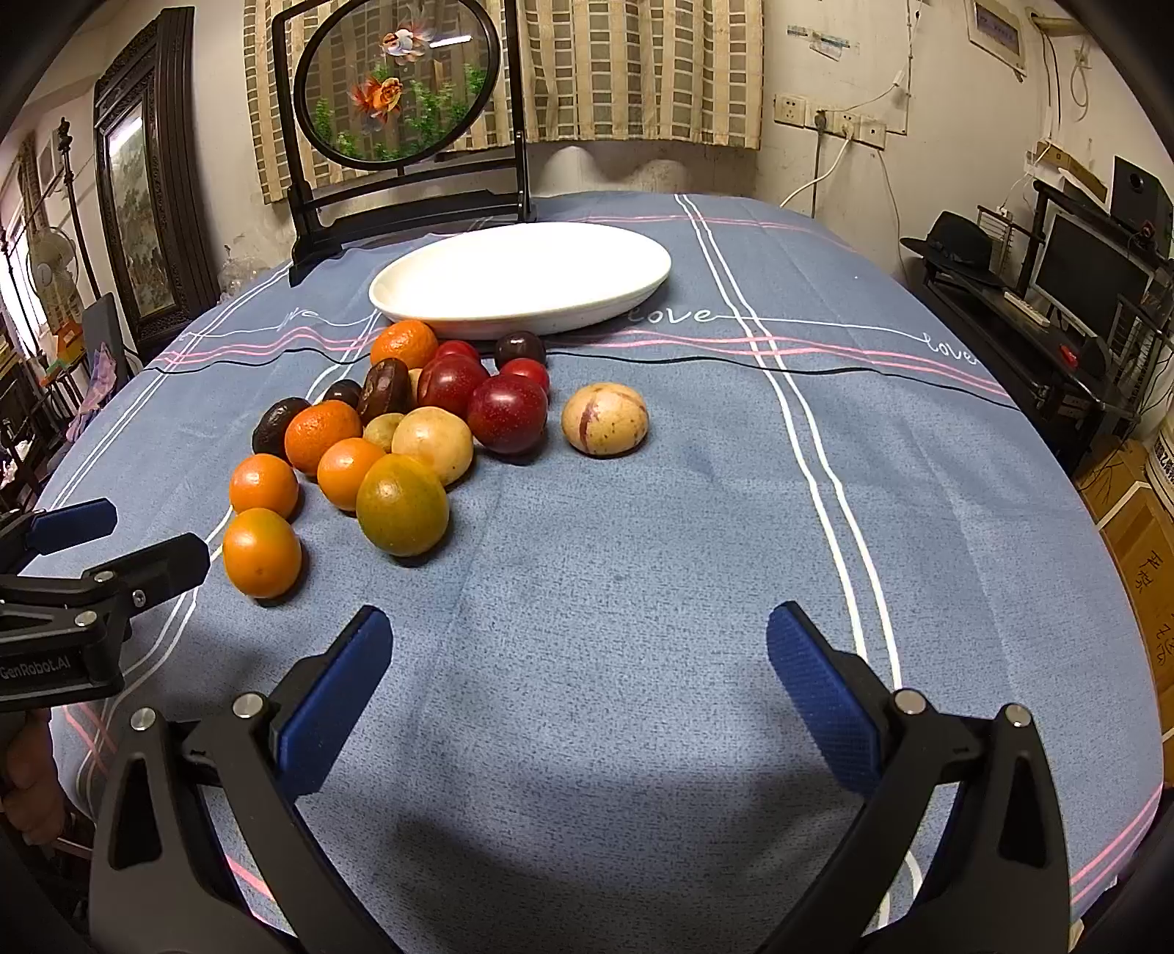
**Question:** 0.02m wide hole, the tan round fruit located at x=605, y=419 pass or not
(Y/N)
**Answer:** N

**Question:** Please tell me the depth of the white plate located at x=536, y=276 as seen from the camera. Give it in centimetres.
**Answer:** 38.4cm

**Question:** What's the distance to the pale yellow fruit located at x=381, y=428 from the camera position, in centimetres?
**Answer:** 20.7cm

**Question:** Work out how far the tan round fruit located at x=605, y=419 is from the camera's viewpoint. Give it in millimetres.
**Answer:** 200mm

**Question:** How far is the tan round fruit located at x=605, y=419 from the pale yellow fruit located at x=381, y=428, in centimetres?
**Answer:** 11.0cm

